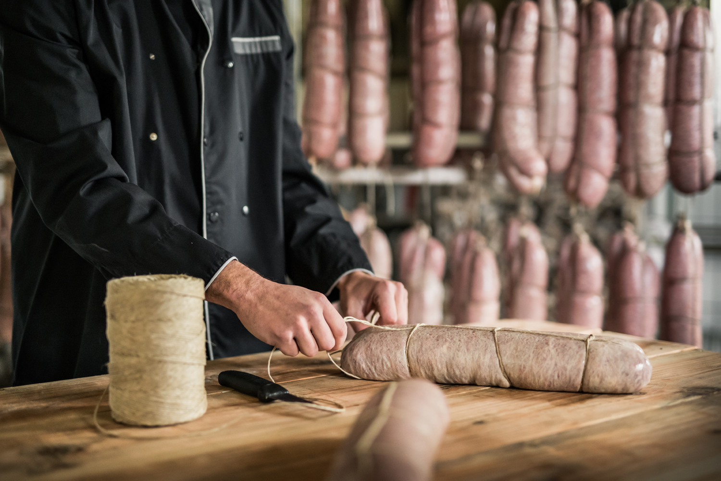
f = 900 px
Question: What would you say the width of the hanging sausage at pixel (693, 107) is? [centimetres] Roughly is fine. Just the number.
Answer: 8

Question: How far from the camera would you say the hanging sausage at pixel (693, 107) is? [centimetres] Roughly is fine. Just the number.
Answer: 188

Question: Which is farther out, the sausage at pixel (498, 358) or the chest pocket at pixel (256, 44)?
Answer: chest pocket

